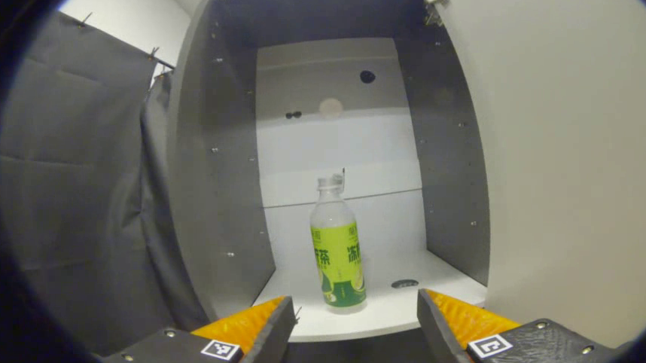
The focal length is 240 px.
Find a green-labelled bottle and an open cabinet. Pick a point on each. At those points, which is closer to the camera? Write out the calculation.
Green-labelled bottle: pixel (337, 245), depth ~ 29.9 cm
Open cabinet: pixel (230, 144), depth ~ 36.9 cm
Comparison: 29.9 < 36.9
Closer: green-labelled bottle
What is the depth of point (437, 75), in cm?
38.0
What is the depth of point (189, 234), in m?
0.214
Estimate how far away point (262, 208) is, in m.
0.502
